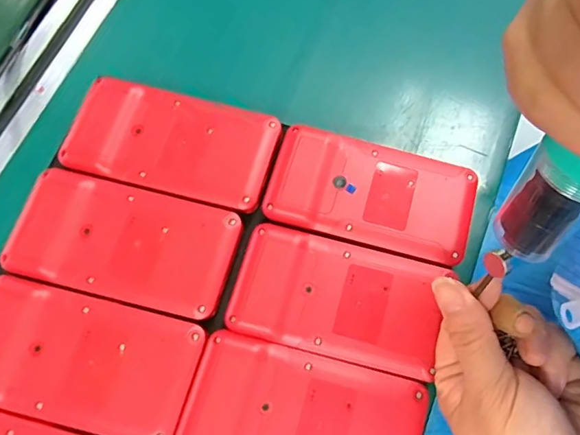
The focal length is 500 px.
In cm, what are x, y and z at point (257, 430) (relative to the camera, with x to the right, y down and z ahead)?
(-1.5, 10.7, 26.4)

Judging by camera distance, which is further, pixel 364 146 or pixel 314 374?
pixel 364 146

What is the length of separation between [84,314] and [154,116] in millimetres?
119

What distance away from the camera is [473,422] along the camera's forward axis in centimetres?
21.5

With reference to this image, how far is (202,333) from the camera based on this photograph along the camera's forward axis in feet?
0.93

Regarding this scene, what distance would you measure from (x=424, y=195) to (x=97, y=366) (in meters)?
0.20

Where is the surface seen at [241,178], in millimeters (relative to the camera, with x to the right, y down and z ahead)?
(-27, -23, 304)

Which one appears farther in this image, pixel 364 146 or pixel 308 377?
pixel 364 146

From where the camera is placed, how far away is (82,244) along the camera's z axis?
0.30m

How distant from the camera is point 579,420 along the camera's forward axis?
0.690 ft

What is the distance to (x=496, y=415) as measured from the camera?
8.11 inches

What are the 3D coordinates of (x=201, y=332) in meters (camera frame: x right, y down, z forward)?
(-0.045, 0.061, 0.282)

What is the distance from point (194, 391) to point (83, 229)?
11.0 cm

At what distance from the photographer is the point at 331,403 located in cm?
26.2

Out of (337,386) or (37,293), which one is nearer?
(337,386)

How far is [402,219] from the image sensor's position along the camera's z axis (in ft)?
0.94

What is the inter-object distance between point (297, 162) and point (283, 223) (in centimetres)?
3.7

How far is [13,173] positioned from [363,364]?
0.30 meters

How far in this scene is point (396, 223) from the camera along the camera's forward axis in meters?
0.28

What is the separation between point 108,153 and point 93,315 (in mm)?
94

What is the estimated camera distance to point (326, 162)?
0.971 ft
